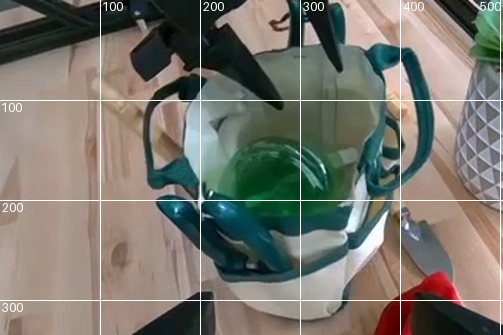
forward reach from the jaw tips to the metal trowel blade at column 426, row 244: 0.266m
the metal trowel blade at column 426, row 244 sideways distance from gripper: Right 0.120m
